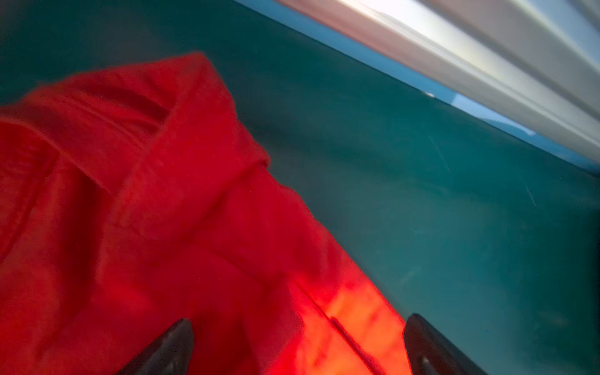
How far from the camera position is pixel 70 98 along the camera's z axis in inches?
3.48

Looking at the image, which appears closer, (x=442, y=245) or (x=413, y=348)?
(x=413, y=348)

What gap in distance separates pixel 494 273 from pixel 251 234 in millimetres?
220

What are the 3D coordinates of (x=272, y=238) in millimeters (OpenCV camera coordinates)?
(-14, 23, 117)

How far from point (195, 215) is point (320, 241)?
68mm

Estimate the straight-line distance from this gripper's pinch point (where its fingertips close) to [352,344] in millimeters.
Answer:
63

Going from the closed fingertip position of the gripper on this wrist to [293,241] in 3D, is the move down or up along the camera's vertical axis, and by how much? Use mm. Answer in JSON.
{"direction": "up", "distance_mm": 25}

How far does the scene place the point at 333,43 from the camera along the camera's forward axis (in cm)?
13.8

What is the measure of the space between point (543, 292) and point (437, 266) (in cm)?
15.6

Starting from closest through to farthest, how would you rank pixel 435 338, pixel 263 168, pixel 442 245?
pixel 435 338
pixel 263 168
pixel 442 245

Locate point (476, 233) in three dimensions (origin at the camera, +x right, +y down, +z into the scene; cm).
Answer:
(15.6, 3.3, 18.2)

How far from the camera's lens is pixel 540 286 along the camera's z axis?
0.213 metres

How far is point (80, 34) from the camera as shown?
0.317ft

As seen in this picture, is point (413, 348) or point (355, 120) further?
point (355, 120)

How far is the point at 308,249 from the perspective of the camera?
12.0cm

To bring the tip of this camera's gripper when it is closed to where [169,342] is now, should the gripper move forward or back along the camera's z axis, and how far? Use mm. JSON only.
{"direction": "back", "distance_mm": 18}

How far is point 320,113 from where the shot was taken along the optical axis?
0.444 ft

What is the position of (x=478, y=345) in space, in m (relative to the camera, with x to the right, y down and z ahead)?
(0.153, 0.119, 0.176)

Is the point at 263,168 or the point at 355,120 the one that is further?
the point at 355,120

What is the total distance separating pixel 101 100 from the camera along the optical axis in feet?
0.299

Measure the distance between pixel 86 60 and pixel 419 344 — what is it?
0.183 metres

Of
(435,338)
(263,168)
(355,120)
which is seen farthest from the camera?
(355,120)

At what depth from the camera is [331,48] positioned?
5.57 inches

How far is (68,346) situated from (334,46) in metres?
0.200

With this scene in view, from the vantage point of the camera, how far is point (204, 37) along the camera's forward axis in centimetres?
11.4

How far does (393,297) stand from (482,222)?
0.370ft

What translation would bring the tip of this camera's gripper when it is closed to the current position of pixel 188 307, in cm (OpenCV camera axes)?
(-5.2, 0.1, 0.8)
